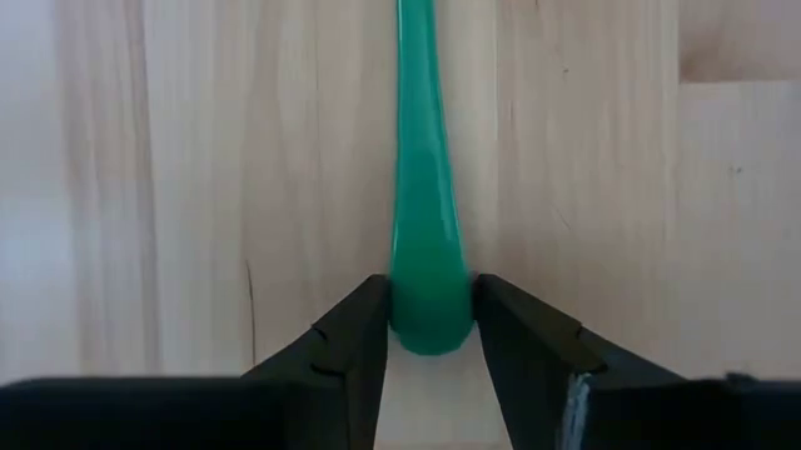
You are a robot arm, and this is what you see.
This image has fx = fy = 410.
the handle at (429, 288) left/right from fingers (meters; use signs: + is left): 0.003
